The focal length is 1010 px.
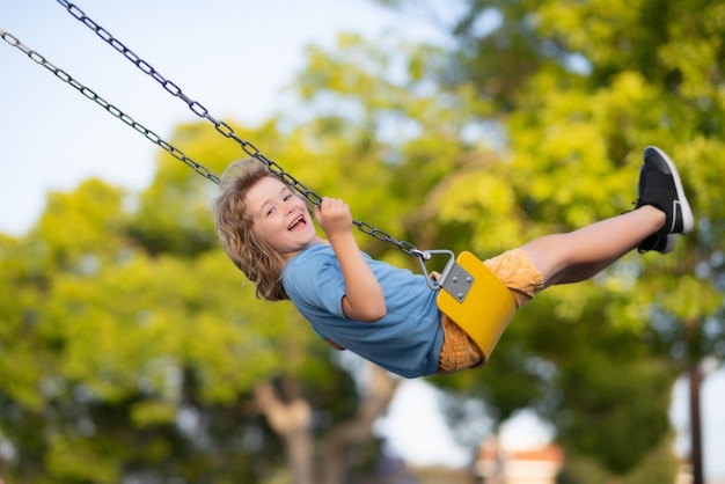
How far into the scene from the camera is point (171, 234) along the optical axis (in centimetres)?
2234

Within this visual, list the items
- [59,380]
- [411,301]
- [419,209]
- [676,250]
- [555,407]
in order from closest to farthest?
[411,301] → [676,250] → [419,209] → [59,380] → [555,407]

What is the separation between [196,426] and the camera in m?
24.5

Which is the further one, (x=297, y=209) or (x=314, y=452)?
(x=314, y=452)

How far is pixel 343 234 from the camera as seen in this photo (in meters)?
3.42

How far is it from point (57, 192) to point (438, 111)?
10.3 metres

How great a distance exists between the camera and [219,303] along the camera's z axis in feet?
65.7

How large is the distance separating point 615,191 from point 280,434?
52.9ft

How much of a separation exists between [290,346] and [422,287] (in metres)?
18.4

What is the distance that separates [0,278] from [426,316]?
18864mm

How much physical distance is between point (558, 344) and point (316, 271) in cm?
1334

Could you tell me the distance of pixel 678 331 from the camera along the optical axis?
14.6m

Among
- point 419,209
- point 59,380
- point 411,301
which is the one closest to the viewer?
point 411,301

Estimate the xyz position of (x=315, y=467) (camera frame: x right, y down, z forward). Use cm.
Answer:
(-128, 615, 2758)

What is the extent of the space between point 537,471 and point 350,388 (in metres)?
13.4

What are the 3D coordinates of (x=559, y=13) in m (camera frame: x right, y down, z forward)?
(2.34, -2.72, 11.99)

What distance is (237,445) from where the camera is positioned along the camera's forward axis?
2566 centimetres

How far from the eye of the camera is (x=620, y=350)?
15.6 metres

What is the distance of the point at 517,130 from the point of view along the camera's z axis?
12.8 meters

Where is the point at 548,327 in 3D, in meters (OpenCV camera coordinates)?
(2.91, 1.33, 15.79)

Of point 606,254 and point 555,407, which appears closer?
point 606,254

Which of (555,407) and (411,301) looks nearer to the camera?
(411,301)

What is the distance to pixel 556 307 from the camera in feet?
41.7
